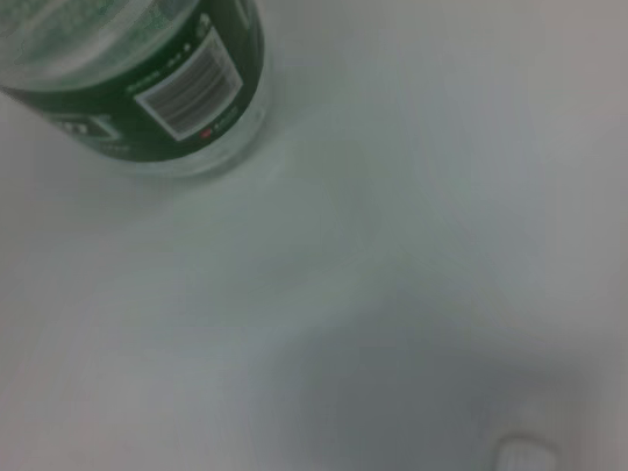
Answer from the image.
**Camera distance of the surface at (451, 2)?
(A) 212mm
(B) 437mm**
(A) 212mm

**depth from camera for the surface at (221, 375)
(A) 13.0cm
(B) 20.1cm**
(B) 20.1cm

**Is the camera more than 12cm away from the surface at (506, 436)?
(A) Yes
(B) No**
(A) Yes

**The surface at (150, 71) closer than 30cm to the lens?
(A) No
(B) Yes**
(B) Yes

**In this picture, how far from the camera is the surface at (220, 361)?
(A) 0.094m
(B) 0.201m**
(B) 0.201m

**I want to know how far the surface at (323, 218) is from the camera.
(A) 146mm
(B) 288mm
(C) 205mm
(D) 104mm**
(C) 205mm

